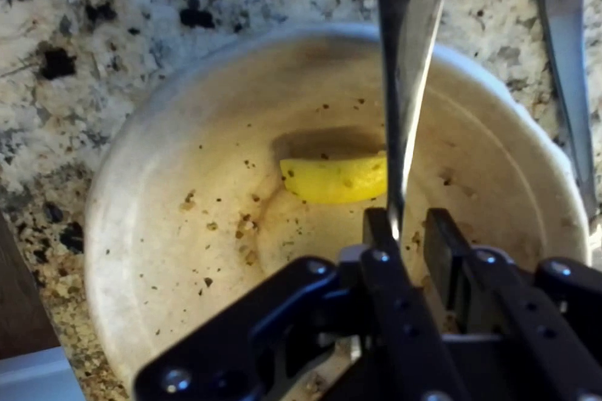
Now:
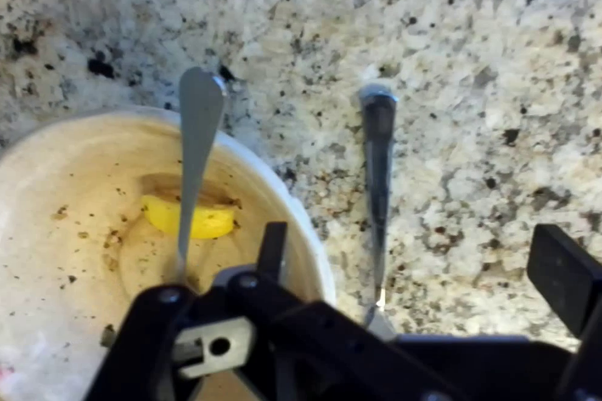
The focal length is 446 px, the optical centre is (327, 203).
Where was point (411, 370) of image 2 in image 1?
on the gripper
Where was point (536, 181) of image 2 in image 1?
out of view
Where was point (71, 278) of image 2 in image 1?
[207, 281]
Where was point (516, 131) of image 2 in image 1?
out of view
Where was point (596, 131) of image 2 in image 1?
out of view
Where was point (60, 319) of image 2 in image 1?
hidden
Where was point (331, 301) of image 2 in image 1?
[584, 232]
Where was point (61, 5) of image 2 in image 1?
out of view
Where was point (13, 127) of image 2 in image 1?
[103, 116]
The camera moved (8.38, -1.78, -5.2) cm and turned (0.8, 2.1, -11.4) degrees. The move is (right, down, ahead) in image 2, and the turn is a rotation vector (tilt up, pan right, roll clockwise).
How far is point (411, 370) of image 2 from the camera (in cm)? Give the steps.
Match in image 1: it moves with the camera, so can't triangulate
Depth by eye ≈ 7.5 cm
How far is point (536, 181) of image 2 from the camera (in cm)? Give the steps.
Match in image 1: out of view, so can't triangulate
Depth by eye ≈ 25.9 cm
